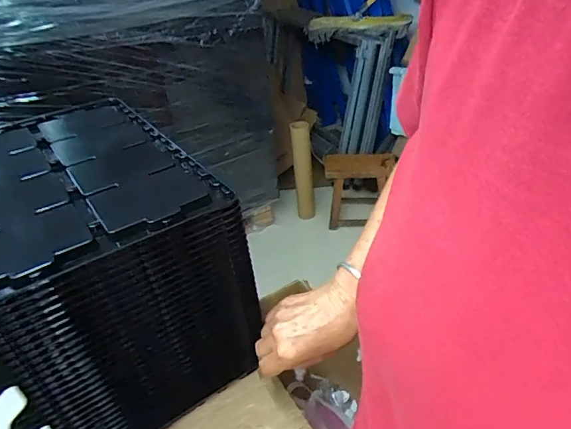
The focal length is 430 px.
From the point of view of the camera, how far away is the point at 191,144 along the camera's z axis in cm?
159.1

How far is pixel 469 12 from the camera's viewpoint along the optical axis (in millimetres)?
178

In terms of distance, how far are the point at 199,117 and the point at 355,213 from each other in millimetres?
801

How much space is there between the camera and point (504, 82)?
15.5 cm

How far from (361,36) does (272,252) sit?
3.345ft

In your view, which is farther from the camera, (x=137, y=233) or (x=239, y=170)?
(x=239, y=170)

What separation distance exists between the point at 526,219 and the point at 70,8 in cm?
136.9

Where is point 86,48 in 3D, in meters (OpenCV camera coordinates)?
(-0.556, -0.471, 1.270)

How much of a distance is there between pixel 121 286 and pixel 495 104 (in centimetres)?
32.4

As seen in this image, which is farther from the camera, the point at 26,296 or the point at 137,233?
the point at 137,233

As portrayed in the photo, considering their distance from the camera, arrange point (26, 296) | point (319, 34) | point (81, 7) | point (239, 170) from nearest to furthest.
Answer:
1. point (26, 296)
2. point (81, 7)
3. point (239, 170)
4. point (319, 34)

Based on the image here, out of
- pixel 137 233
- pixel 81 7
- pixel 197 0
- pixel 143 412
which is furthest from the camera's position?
pixel 197 0

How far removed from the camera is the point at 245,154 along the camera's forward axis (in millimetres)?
1741

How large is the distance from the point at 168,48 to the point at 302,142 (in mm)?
646

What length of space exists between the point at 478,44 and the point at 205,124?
1488 millimetres

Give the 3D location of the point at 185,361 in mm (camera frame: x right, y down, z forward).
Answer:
(-100, 148, 453)

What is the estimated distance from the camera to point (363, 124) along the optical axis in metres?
1.906

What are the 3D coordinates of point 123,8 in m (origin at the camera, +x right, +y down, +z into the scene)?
(-0.455, -0.586, 1.267)

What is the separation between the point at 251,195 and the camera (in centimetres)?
182.0

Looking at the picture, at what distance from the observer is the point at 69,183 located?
466 millimetres

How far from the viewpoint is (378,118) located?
1909 millimetres

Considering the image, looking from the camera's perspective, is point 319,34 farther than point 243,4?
Yes

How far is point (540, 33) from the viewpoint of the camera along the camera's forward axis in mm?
143
